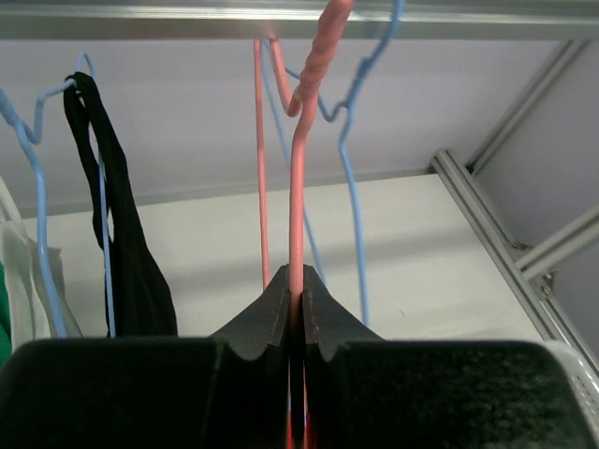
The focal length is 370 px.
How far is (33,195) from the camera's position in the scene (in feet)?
2.014

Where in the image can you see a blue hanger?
[348,168]

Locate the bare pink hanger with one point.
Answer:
(299, 178)

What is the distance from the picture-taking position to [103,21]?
0.440 feet

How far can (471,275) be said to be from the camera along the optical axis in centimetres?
69.0

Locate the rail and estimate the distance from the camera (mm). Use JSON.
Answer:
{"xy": [140, 22], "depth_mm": 138}

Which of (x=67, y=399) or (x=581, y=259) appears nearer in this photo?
(x=67, y=399)

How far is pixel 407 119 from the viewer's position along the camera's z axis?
703mm

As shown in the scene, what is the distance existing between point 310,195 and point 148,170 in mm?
302

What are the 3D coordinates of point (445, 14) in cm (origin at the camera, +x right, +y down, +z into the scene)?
(6.8, -10.2, 17.1)

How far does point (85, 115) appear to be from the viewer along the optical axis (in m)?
0.302

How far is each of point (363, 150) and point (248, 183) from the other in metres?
0.243

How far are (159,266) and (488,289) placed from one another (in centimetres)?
58.7

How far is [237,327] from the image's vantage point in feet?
0.277

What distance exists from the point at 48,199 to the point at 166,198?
0.193 meters

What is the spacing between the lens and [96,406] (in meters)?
0.031

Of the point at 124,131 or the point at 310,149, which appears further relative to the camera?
the point at 310,149

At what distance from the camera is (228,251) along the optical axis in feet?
2.080

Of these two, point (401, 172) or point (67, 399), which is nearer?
point (67, 399)

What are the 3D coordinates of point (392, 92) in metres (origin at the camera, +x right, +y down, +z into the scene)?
(0.159, -0.241, 0.637)
